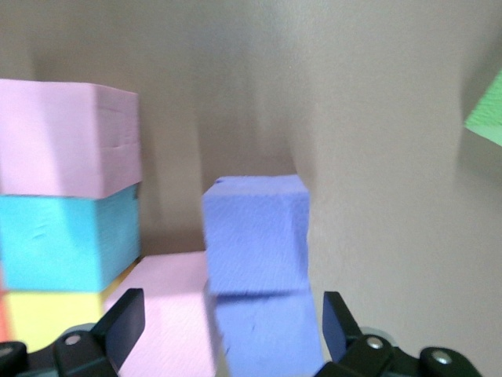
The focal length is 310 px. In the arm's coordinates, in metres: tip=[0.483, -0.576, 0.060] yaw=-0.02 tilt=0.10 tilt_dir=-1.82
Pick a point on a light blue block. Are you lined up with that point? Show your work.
Light blue block: pixel (65, 243)
Spot straight below the gripper: (235, 297)
Gap right in the image ~ -0.099 m
Gap up in the image ~ 0.031 m
Image right, in the arm's axes = (cos(yaw), sin(yaw)) = (cos(-0.02), sin(-0.02)) = (1.000, -0.020)
Image up, in the arm's axes = (-sin(yaw), cos(yaw)) = (0.020, 1.000)
Move = gap right * image right + gap up * image up = -0.099 * (1.000, -0.020) + 0.031 * (0.020, 1.000) = (-0.098, 0.033) m
New position = tip + move = (0.483, -0.576) + (-0.098, 0.033) = (0.385, -0.543) m
Distance to move = sqrt((-0.098)**2 + 0.033**2) = 0.103 m
Lined up (within 0.02 m)? 0.103 >= 0.02, so no
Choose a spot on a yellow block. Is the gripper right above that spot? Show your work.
Yellow block: pixel (41, 316)
Spot straight below the gripper: (235, 297)
Gap right in the image ~ -0.121 m
Gap up in the image ~ -0.015 m
Image right, in the arm's axes = (cos(yaw), sin(yaw)) = (cos(-0.02), sin(-0.02)) = (1.000, -0.020)
Image up, in the arm's axes = (-sin(yaw), cos(yaw)) = (0.020, 1.000)
Move = gap right * image right + gap up * image up = -0.121 * (1.000, -0.020) + (-0.015) * (0.020, 1.000) = (-0.121, -0.013) m
New position = tip + move = (0.483, -0.576) + (-0.121, -0.013) = (0.362, -0.589) m
Distance to move = sqrt((-0.121)**2 + (-0.013)**2) = 0.122 m
Lined up (within 0.02 m)? 0.122 >= 0.02, so no
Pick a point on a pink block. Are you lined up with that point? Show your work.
Pink block: pixel (70, 133)
Spot straight below the gripper: (235, 297)
Gap right in the image ~ -0.087 m
Gap up in the image ~ 0.093 m
Image right, in the arm's axes = (cos(yaw), sin(yaw)) = (cos(-0.02), sin(-0.02)) = (1.000, -0.020)
Image up, in the arm's axes = (-sin(yaw), cos(yaw)) = (0.020, 1.000)
Move = gap right * image right + gap up * image up = -0.087 * (1.000, -0.020) + 0.093 * (0.020, 1.000) = (-0.085, 0.095) m
New position = tip + move = (0.483, -0.576) + (-0.085, 0.095) = (0.398, -0.481) m
Distance to move = sqrt((-0.085)**2 + 0.095**2) = 0.127 m
Lined up (within 0.02 m)? 0.127 >= 0.02, so no
